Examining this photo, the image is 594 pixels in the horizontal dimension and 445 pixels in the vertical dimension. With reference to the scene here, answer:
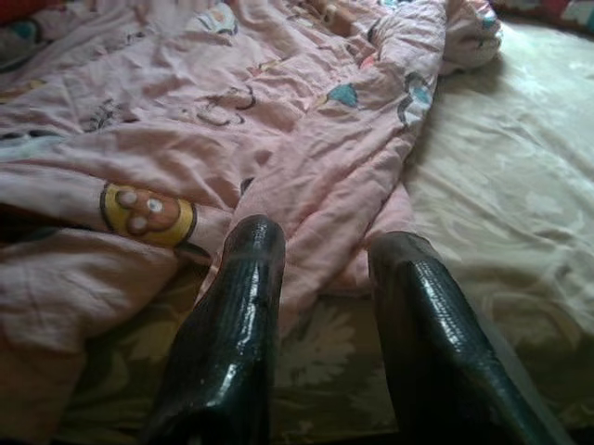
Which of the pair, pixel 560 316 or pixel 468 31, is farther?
pixel 468 31

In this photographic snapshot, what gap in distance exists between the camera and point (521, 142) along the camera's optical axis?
56.7 cm

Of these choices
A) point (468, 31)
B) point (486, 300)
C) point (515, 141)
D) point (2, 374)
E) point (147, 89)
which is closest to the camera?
point (2, 374)

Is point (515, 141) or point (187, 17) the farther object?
point (187, 17)

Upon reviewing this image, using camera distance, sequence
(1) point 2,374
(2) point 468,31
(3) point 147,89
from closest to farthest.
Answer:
(1) point 2,374, (3) point 147,89, (2) point 468,31

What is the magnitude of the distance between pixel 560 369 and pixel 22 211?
1.652ft

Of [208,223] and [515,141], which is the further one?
[515,141]

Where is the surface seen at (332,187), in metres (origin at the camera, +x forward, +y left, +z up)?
(0.344, -0.031, 0.031)

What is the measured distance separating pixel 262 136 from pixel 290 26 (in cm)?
44.3

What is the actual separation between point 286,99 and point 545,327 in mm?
380

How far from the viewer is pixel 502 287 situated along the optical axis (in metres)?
0.362

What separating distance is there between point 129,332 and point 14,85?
39.4cm

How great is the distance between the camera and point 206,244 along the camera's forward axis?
1.003ft

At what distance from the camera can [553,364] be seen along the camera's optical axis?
14.60 inches

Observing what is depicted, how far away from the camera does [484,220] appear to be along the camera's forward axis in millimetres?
420

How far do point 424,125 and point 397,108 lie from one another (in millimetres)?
122

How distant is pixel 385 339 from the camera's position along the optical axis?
3.35 inches

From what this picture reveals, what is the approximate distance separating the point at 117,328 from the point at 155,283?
0.049m

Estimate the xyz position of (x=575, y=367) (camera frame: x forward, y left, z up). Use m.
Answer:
(0.374, -0.280, -0.149)

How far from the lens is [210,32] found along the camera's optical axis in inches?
25.08

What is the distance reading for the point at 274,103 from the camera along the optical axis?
459 mm

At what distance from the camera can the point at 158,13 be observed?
0.672 meters

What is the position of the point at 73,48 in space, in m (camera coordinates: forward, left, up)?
(0.558, 0.338, 0.259)
